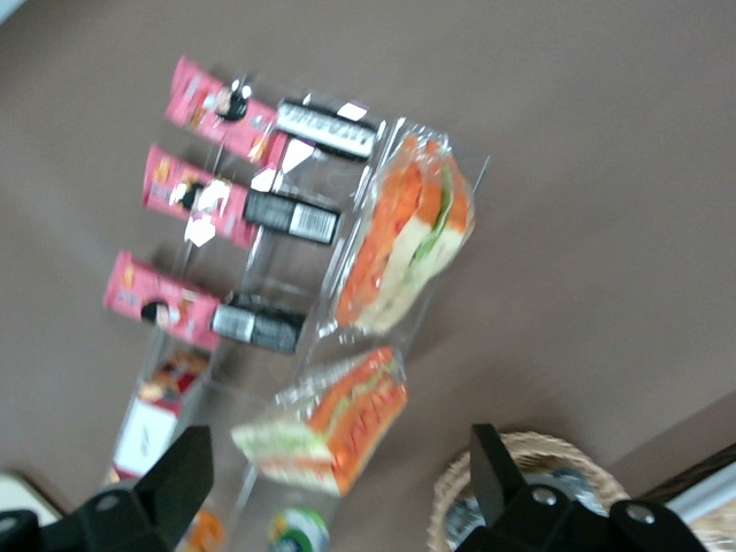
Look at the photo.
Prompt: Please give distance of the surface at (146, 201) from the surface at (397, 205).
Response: 29.3 centimeters

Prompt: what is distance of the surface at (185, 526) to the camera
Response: 12.1 centimeters

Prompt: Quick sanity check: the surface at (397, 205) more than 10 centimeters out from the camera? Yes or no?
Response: Yes

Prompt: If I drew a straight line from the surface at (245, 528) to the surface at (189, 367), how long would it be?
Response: 25.3 centimeters

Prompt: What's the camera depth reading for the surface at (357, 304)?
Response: 31.1 centimeters

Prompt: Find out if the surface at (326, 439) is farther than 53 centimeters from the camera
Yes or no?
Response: No

